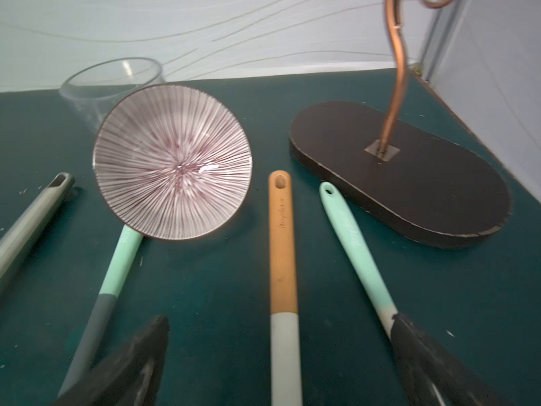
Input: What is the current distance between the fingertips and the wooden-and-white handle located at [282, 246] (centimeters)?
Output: 8.3
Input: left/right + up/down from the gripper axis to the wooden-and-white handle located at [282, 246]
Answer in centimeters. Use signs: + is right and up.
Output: (0.4, -2.2)
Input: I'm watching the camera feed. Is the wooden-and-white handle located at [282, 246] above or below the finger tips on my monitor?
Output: above
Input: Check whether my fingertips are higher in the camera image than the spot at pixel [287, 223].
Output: no
